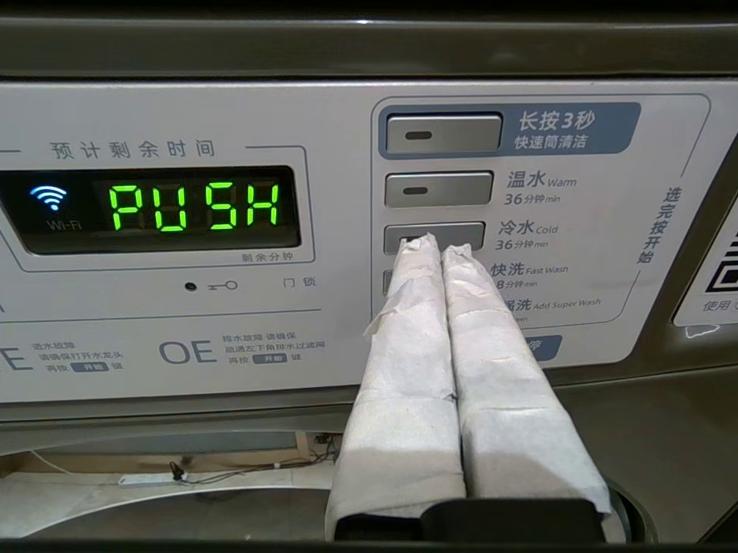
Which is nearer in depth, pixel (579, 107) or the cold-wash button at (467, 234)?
pixel (579, 107)
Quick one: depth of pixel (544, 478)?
7.3cm
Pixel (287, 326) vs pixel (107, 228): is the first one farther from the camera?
yes
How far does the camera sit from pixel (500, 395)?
9.0cm
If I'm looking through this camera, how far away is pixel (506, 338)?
10.4cm
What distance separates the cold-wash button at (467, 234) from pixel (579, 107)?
4.2cm
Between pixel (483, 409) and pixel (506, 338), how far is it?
2.1cm
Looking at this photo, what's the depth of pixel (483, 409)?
8.8cm
